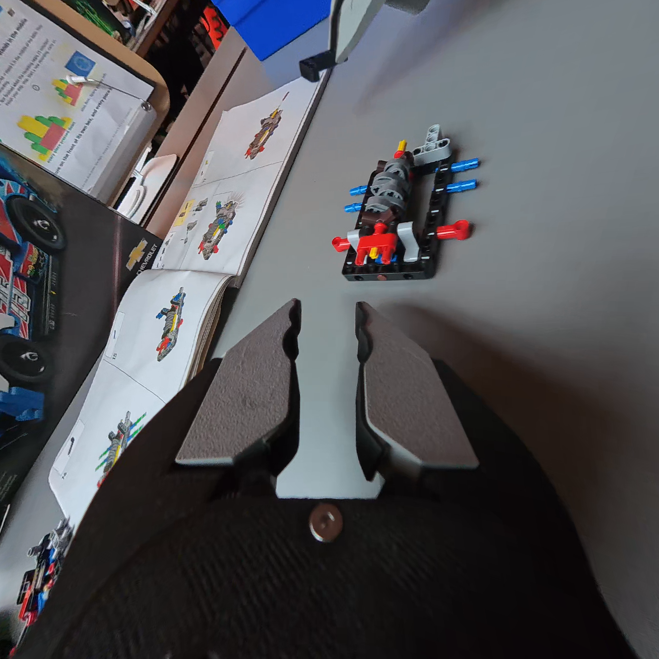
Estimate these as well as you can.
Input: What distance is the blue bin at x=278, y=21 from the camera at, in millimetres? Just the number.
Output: 373
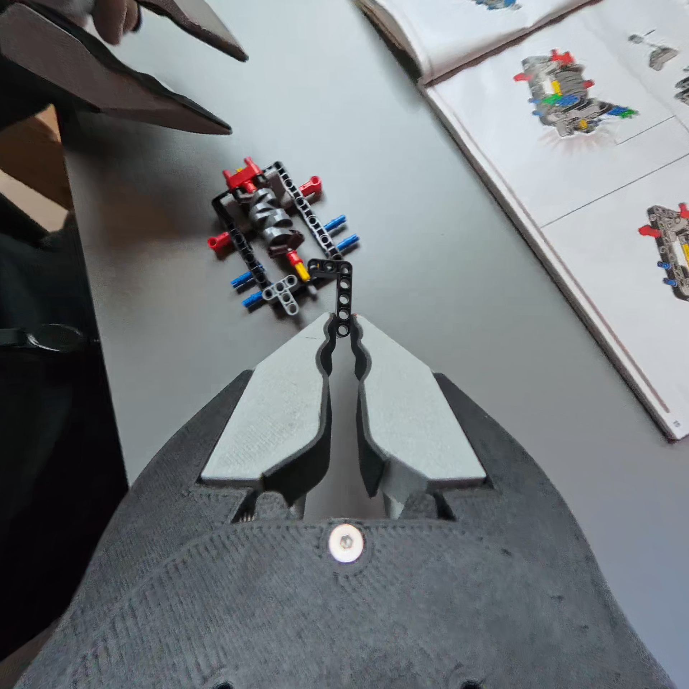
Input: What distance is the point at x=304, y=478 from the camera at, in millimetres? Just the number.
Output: 70
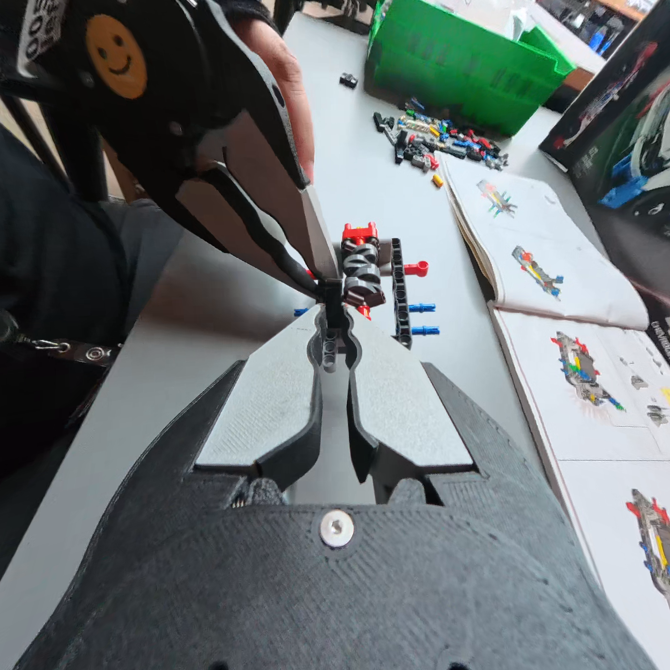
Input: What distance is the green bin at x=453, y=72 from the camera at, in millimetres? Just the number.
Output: 425
